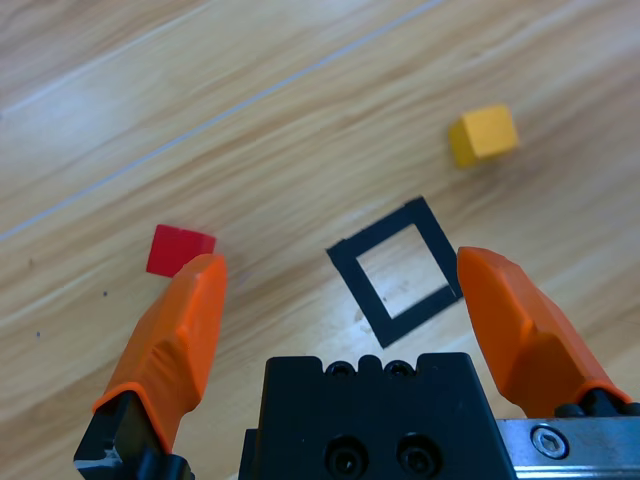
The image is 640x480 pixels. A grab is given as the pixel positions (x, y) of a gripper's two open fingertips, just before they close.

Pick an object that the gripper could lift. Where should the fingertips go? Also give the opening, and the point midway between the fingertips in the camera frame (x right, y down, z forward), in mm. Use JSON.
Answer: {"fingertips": [[470, 104], [495, 176]], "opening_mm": 71, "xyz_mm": [150, -94, 359]}

